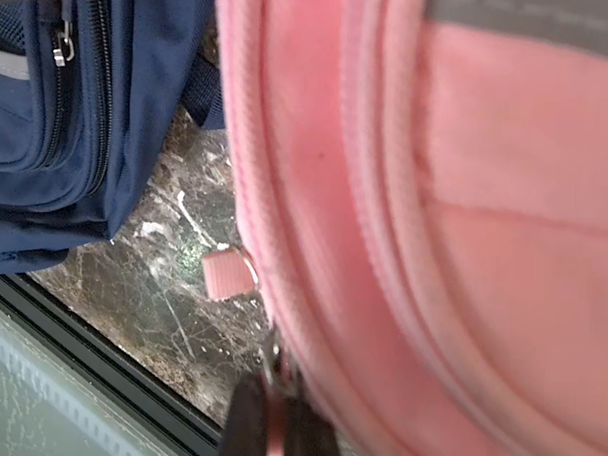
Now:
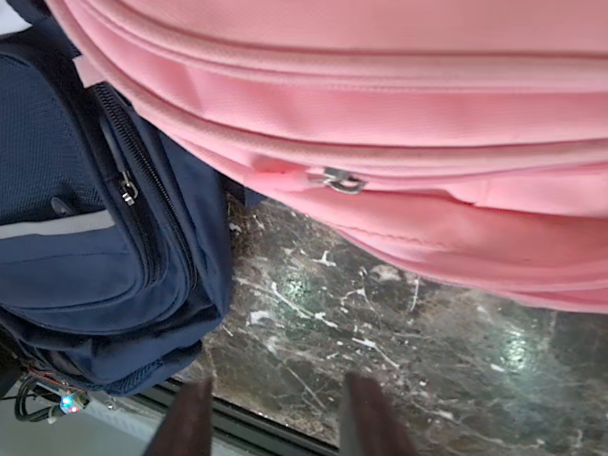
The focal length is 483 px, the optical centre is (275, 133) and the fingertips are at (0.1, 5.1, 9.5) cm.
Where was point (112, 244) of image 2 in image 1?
[14, 101]
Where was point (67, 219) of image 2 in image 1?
out of view
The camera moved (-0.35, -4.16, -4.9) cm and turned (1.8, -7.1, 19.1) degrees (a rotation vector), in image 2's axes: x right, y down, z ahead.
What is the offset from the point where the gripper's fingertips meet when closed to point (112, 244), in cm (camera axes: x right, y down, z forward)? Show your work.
In image 1: (14, 101)
Lens distortion: small, but non-square pixels can throw off triangulation
Depth by eye ~ 26.6 cm
Right of the camera ~ -9.0 cm
Down from the camera ~ 5.7 cm
From the fingertips = (right, down, depth) - fingertips = (-9.0, 5.7, 26.6) - (0.1, 5.1, 9.5) = (-9.1, 0.6, 17.1) cm
Between the fingers? no
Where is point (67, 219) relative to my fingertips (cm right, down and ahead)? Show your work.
In image 1: out of view, so can't triangulate
Depth by eye ~ 27.4 cm
Right of the camera ~ -11.8 cm
Down from the camera ~ 4.6 cm
From the fingertips = (right, down, depth) - fingertips = (-11.8, 4.6, 27.4) - (0.1, 5.1, 9.5) = (-11.9, -0.5, 17.9) cm
Between the fingers? no
